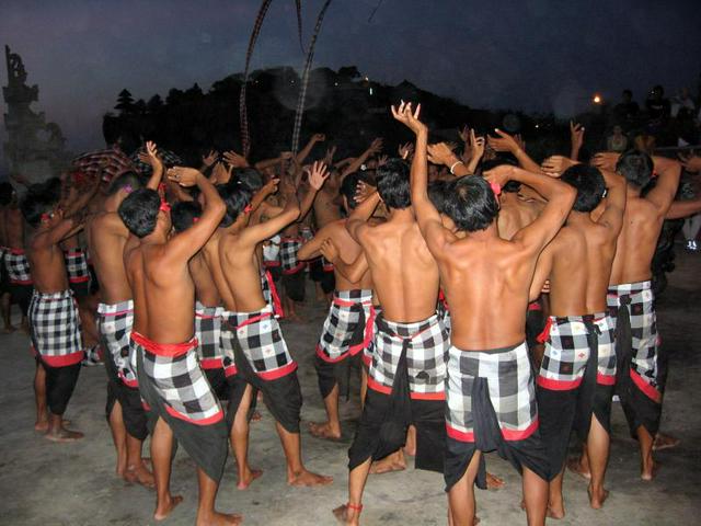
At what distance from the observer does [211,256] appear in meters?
4.12

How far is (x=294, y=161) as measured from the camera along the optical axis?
7.52 meters

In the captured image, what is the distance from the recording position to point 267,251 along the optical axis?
8273 mm

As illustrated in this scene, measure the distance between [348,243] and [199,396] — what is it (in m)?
1.72

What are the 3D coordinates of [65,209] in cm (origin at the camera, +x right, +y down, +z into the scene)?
(-283, -53, 578)

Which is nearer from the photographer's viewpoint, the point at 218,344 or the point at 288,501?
the point at 288,501

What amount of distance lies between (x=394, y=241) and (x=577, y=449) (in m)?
2.35

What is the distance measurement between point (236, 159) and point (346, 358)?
2.14 metres

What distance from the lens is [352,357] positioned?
5.07 meters

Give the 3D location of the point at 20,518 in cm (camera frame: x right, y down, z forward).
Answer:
(-223, 172, 392)

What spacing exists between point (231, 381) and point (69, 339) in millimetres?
1723

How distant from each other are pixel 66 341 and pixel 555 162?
4.19 m

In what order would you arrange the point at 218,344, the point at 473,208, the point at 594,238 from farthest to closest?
the point at 218,344, the point at 594,238, the point at 473,208

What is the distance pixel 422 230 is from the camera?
326cm

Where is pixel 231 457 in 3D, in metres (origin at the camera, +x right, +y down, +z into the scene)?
(-0.96, 1.57, 4.69)

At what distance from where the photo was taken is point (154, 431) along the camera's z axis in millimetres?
3814

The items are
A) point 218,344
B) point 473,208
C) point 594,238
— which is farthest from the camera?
point 218,344

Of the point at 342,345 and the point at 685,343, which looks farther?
the point at 685,343

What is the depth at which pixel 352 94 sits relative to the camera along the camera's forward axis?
87.8 feet

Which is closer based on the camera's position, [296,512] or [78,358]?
[296,512]

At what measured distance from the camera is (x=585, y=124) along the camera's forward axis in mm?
18125

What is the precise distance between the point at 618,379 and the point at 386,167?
2226mm

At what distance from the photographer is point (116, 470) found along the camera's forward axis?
4477mm
